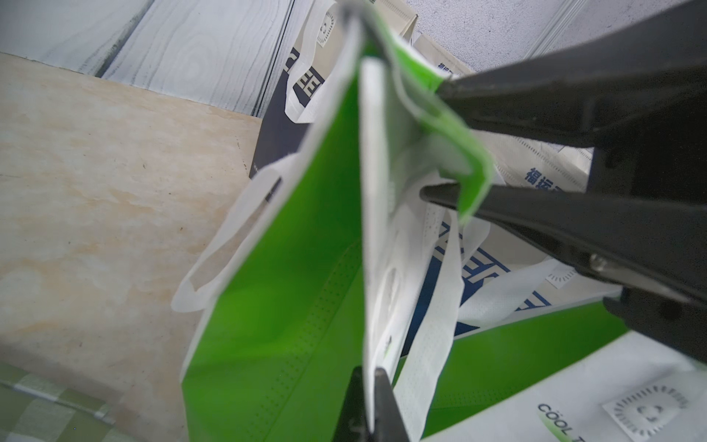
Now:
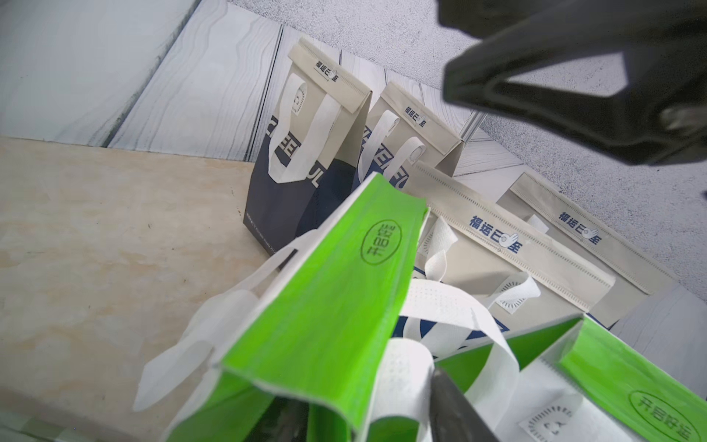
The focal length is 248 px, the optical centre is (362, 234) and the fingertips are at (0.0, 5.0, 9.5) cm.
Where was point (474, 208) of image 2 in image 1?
[533, 158]
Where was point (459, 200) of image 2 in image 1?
[517, 147]
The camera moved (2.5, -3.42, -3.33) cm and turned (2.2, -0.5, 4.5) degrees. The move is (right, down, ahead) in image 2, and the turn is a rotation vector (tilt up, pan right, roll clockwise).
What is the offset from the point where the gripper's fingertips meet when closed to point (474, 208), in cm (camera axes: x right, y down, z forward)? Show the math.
Same point in image 1: (533, 158)
Lens distortion: small
Without the rotation = (533, 158) rotated by (-2.2, 0.5, -4.5) degrees = (528, 155)
Disparity in x = 528 - 474 = 54 px
Pixels from centre = 528 - 362 = 166 px
Depth = (focal length * move right - pixels from centre * move ahead) / disparity = (248 * 2.5 - 166 * (-3.33)) / 54 = (620 - (-552.78)) / 54 = 1172.78 / 54 = 21.7 cm
Right of the camera ~ 9.8 cm
Down from the camera ~ -2.1 cm
From the fingertips = (right, down, depth) - fingertips = (9.8, -2.1, 21.7) - (0.0, 5.0, 9.5) = (9.8, -7.1, 12.2) cm
Between the fingers? no
